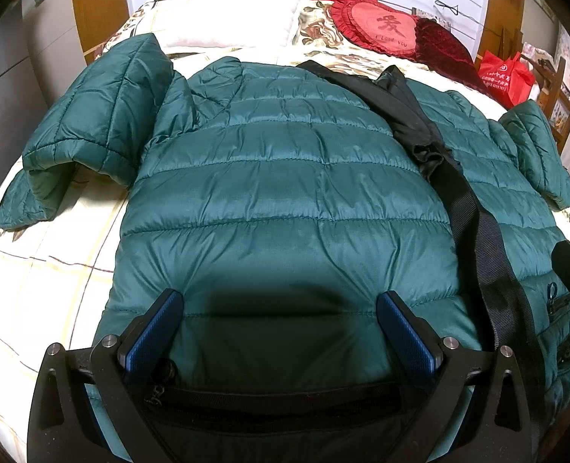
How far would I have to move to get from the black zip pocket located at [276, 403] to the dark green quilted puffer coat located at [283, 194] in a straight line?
3.9 inches.
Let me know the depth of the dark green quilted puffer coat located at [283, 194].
4.8 inches.
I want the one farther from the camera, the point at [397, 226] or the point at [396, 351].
The point at [397, 226].
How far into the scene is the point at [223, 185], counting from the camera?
4.9 inches.
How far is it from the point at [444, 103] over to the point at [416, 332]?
13.1 inches.
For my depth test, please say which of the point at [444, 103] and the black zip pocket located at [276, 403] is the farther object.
The point at [444, 103].
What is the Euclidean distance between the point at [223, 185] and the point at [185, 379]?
4.0 inches.
